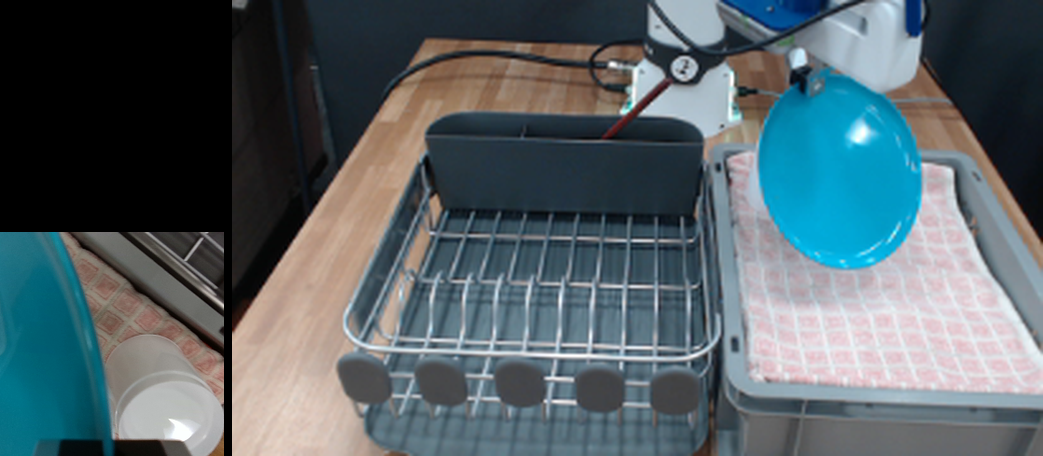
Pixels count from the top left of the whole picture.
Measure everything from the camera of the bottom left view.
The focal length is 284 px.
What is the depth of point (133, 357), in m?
0.214
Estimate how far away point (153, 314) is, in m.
0.232
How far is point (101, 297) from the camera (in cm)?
22.8
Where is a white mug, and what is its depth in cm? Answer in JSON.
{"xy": [167, 393], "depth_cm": 17.8}
